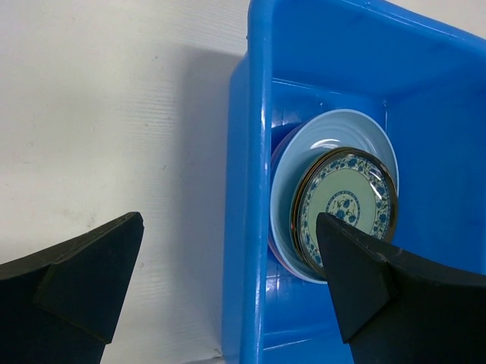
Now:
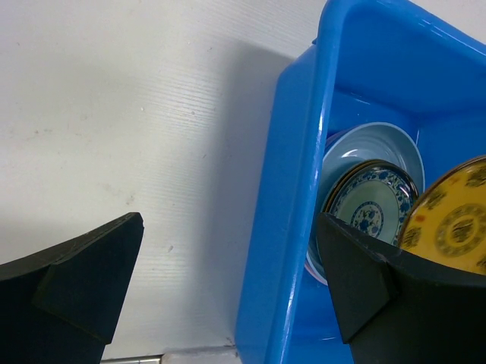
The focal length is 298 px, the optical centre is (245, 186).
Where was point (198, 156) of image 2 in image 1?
[158, 168]
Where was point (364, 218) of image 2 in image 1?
[339, 208]
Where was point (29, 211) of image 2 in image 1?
out of view
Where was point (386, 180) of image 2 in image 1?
[356, 166]
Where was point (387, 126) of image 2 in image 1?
[348, 112]
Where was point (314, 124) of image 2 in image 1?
[256, 122]
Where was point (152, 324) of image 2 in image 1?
[132, 346]
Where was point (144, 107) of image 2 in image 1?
[93, 125]
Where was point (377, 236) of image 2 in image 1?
[356, 225]
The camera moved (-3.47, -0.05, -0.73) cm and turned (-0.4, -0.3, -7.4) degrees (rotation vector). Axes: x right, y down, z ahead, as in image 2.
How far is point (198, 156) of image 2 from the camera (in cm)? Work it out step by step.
Same point in image 1: (158, 168)
Lens distortion: small
With the camera's turn undone = (158, 168) rotated by (0.4, 0.3, 7.4) degrees = (163, 155)
Disparity in x = 163 − 198 = -35 px
Pixels from centre = 163 − 245 = -82 px
Depth = (focal length × move right − pixels from centre × move ahead) ÷ disparity = (298 × (-3.47) − (-82) × (-0.73)) ÷ (-35) = (-1034.06 − 59.86) ÷ (-35) = -1093.92 ÷ (-35) = 31.3 cm
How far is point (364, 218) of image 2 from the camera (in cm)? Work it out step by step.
Same point in image 1: (339, 208)
Lens distortion: small
With the camera's turn undone = (339, 208) rotated by (0.4, 0.3, 7.4) degrees = (337, 218)
Disparity in x = 337 − 364 = -27 px
Pixels from centre = 337 − 245 = 92 px
Depth = (focal length × move right − pixels from centre × move ahead) ÷ disparity = (298 × (-3.47) − 92 × (-0.73)) ÷ (-27) = (-1034.06 − (-67.16)) ÷ (-27) = -966.9 ÷ (-27) = 35.8 cm
